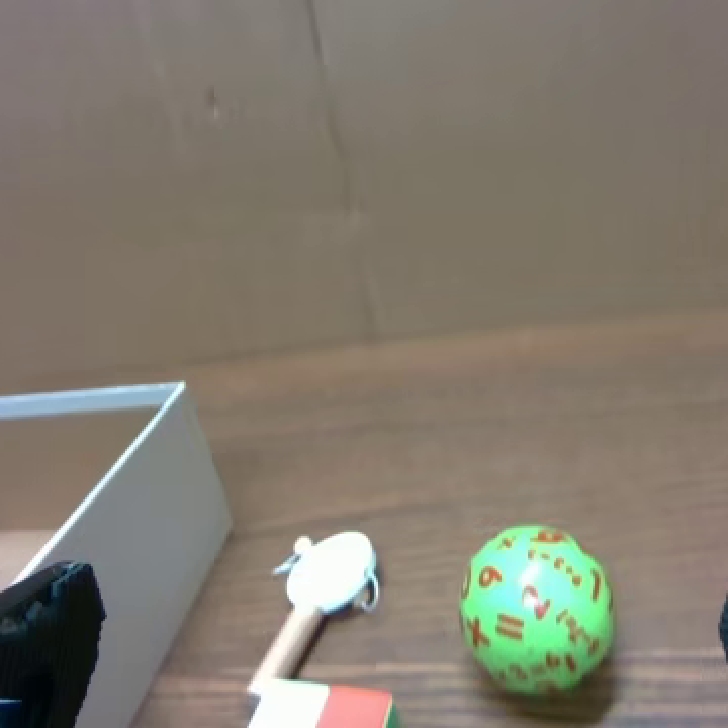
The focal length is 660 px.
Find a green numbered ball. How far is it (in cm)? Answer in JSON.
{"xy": [536, 589], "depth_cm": 25.5}
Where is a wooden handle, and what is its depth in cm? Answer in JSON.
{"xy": [294, 638], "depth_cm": 31.3}
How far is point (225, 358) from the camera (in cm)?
66.7
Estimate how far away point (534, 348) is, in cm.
58.1
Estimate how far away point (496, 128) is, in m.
0.552
